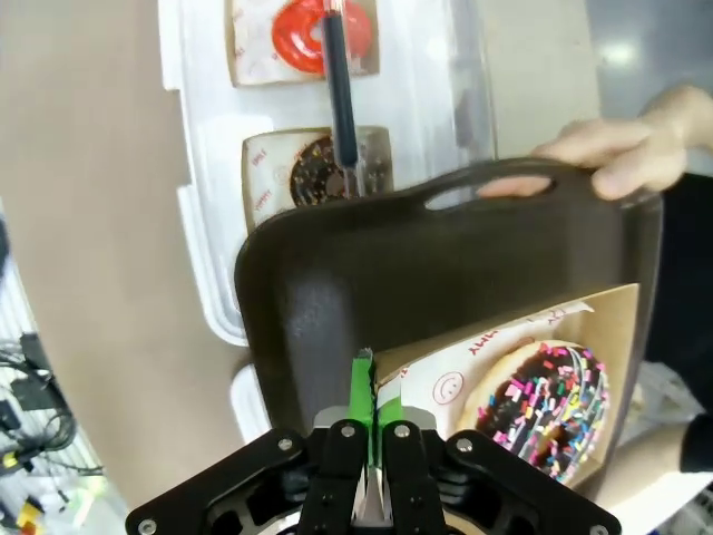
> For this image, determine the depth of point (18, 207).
35 cm.
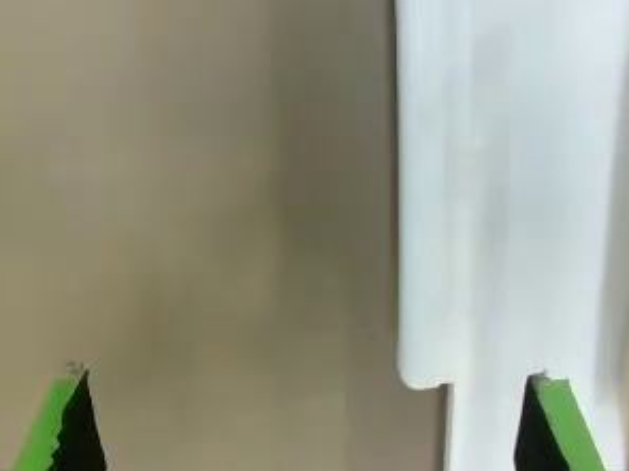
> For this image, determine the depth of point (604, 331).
23 cm.
